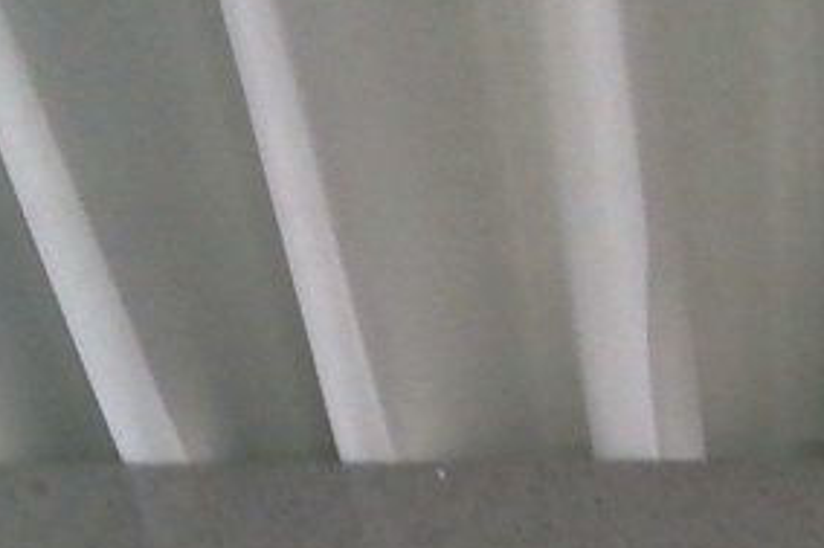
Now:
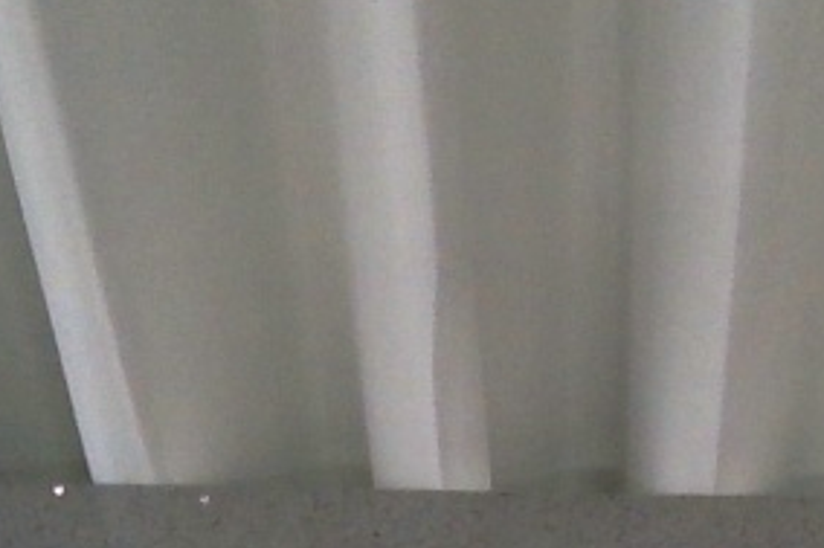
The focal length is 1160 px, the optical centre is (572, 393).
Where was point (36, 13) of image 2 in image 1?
[287, 36]
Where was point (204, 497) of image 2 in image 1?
[440, 471]
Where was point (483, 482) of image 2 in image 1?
[697, 452]
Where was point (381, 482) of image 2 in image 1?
[601, 454]
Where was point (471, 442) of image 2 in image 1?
[685, 414]
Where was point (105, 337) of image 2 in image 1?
[351, 326]
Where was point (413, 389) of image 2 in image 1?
[629, 364]
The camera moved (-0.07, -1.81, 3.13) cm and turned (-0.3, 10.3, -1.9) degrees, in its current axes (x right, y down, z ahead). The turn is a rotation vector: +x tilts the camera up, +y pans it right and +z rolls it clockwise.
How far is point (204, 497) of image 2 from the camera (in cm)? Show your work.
In image 1: (440, 471)
Lens distortion: small
Without the rotation = (440, 471) rotated by (0.3, -10.3, 1.9) degrees = (220, 460)
Shift in y = 460 − 497 = -37 px
Pixels from centre = 460 − 393 = 67 px
Depth = (focal length × move down − pixels from centre × move ahead) ÷ shift = (1160 × (-1.81) − 67 × 3.13) ÷ (-37) = (-2099.6 − 209.71) ÷ (-37) = -2309.31 ÷ (-37) = 62.4 cm
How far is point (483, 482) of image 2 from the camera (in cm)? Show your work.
In image 1: (697, 452)
Lens distortion: small
Without the rotation = (697, 452) rotated by (0.3, -10.3, 1.9) degrees = (486, 446)
Shift in y = 446 − 482 = -36 px
Pixels from centre = 446 − 393 = 53 px
Depth = (focal length × move down − pixels from centre × move ahead) ÷ shift = (1160 × (-1.81) − 53 × 3.13) ÷ (-36) = (-2099.6 − 165.89) ÷ (-36) = -2265.49 ÷ (-36) = 62.9 cm
